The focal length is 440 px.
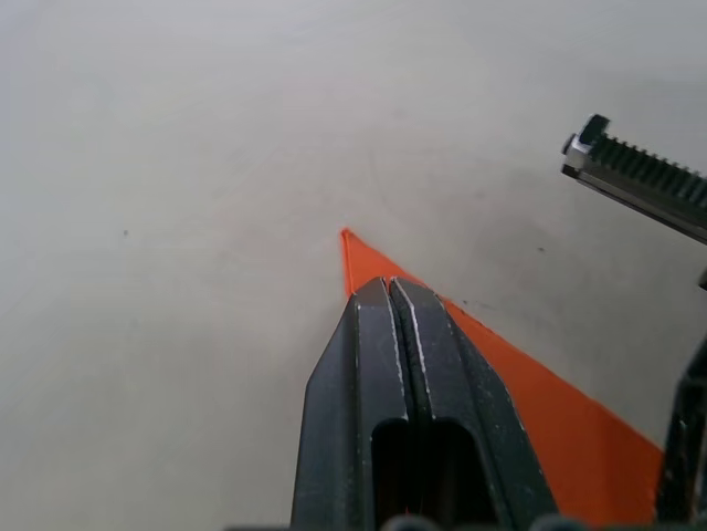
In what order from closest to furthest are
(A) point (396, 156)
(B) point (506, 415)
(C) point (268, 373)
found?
1. (B) point (506, 415)
2. (C) point (268, 373)
3. (A) point (396, 156)

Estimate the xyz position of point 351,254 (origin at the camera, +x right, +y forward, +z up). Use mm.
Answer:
(-1, 114, 2)

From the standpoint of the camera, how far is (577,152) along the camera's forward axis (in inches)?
4.13

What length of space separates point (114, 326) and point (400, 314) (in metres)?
0.071

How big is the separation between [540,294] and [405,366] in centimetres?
6.0

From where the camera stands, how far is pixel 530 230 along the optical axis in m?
0.120

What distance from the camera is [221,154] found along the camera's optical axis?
133 mm

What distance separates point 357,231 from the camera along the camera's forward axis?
0.120m

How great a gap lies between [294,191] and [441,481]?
9.0 centimetres

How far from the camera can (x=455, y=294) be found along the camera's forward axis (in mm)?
109

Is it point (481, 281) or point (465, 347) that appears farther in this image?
point (481, 281)

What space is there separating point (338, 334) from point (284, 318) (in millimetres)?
34

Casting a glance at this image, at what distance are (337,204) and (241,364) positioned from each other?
0.054 m

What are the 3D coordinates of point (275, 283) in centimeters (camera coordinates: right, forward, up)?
(-2.0, 11.0, -0.5)

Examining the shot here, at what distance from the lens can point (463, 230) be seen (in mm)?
120

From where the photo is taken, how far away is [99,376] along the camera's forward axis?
0.095 m

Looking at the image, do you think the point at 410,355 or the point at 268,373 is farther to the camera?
the point at 268,373

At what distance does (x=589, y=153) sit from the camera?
10.4cm

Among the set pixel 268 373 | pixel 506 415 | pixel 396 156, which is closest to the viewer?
pixel 506 415

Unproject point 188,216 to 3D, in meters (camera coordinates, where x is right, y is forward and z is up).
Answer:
(-0.046, 0.122, 0.013)

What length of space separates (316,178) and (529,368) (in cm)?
7.8

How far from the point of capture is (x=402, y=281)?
8.4cm
